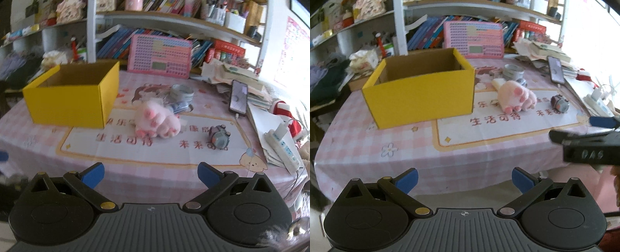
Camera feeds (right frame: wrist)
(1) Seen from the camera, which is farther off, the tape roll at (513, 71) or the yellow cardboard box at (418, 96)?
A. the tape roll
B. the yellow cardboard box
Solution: A
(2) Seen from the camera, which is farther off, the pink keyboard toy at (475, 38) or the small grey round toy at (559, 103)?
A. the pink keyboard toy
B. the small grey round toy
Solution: A
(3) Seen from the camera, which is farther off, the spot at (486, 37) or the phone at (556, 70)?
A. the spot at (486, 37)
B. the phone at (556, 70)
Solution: A
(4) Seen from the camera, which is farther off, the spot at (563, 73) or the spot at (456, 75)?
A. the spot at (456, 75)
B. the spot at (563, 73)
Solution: B
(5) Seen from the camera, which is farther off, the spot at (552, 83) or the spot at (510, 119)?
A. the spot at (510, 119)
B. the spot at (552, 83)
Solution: B
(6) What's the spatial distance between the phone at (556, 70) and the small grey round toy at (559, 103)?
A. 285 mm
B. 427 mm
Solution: A
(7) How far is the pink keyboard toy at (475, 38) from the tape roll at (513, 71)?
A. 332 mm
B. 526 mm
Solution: A
